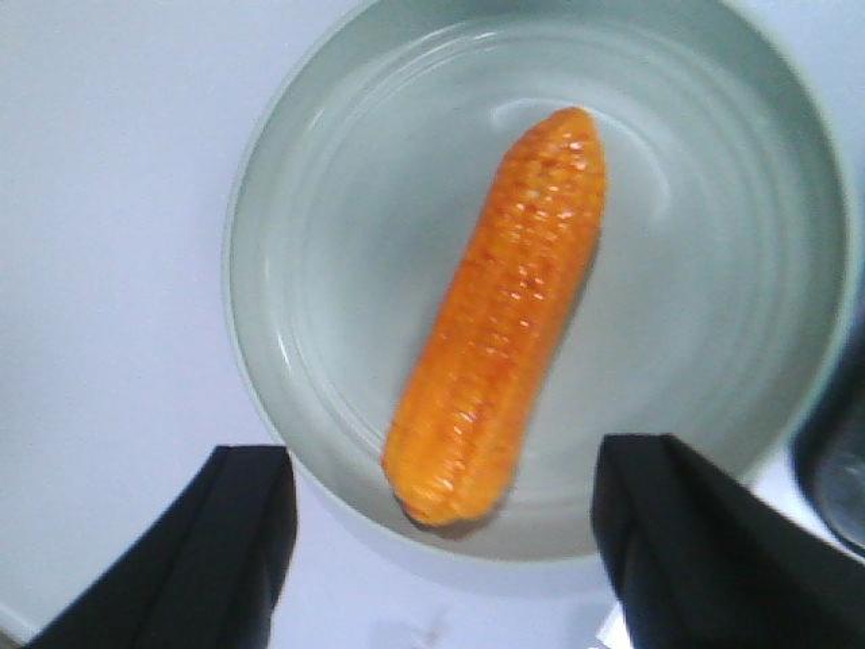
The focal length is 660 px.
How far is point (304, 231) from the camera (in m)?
0.245
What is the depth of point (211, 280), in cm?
26.3
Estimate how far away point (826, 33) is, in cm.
21.3
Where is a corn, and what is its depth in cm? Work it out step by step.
Location: (454, 436)
Edge pixels: (425, 523), (575, 107)
Size in the image = sqrt((575 - 425)^2 + (523 - 107)^2) = 442 px
Actual size ≈ 13.3 cm
Distance from the camera = focal length * actual size / size in the image = 660 * 13.3 / 442 = 19.9 cm
